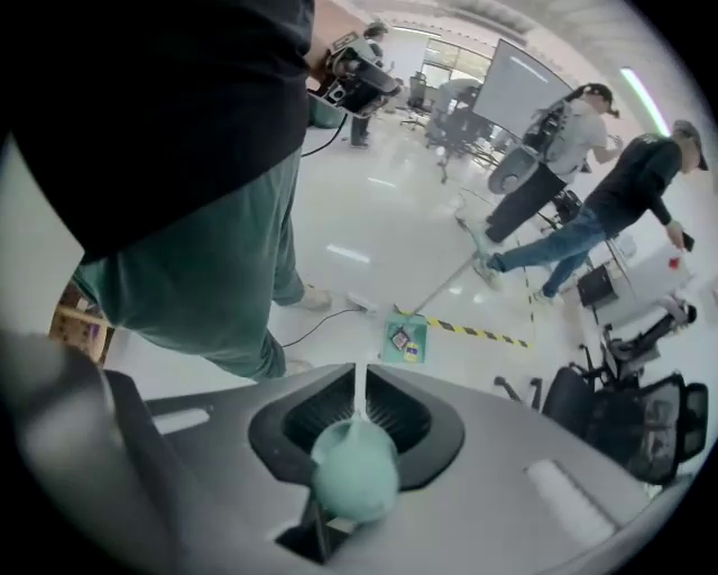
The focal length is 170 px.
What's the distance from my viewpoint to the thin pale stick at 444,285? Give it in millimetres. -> It's about 541 millimetres away.
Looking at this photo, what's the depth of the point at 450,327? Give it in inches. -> It's about 37.8 inches away.
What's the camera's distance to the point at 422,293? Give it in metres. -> Maybe 1.049 metres.
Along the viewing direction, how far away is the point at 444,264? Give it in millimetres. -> 1172 millimetres, roughly.
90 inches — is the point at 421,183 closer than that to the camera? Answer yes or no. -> yes
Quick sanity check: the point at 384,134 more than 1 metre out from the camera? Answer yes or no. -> yes
